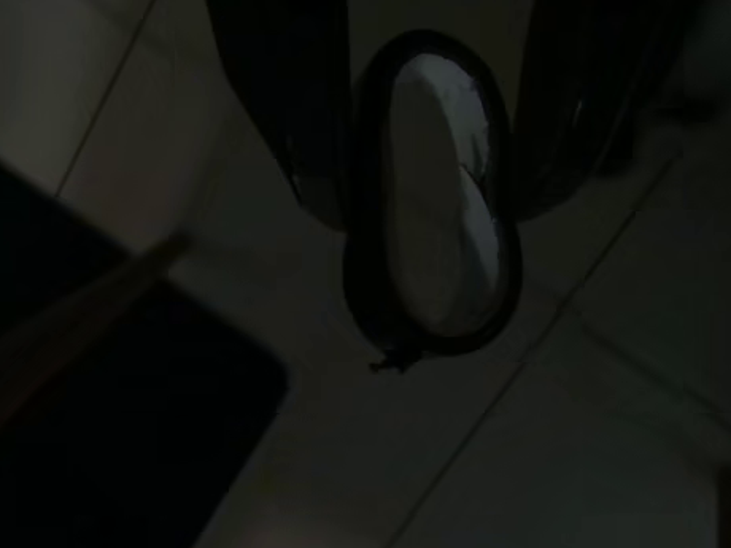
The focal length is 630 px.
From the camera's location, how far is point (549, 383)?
28.16 inches

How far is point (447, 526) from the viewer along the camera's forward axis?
30.51 inches

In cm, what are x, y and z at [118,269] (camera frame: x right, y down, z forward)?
(-25.4, -0.4, 65.5)

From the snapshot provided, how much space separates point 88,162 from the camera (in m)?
0.821

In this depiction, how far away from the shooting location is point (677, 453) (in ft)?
2.253

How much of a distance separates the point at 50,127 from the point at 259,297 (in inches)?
13.93

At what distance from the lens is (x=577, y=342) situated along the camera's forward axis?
0.701 meters

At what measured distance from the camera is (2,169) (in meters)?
0.854

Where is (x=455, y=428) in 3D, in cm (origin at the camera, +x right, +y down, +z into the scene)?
(10.8, 18.7, 75.4)

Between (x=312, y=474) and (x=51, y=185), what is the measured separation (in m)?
0.508

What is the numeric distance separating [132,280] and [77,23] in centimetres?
37.7

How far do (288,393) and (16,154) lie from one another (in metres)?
0.478

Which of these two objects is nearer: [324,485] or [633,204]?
[633,204]

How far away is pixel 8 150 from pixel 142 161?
0.197m

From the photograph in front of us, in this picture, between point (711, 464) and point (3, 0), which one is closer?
point (711, 464)

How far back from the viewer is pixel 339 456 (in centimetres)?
79.6

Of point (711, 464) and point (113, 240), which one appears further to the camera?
point (113, 240)

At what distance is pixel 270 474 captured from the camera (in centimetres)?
81.9

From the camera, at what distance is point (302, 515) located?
81.5 cm

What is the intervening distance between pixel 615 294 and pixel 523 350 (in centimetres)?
11.8

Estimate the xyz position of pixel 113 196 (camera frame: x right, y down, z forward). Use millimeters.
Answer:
(-323, -99, 819)
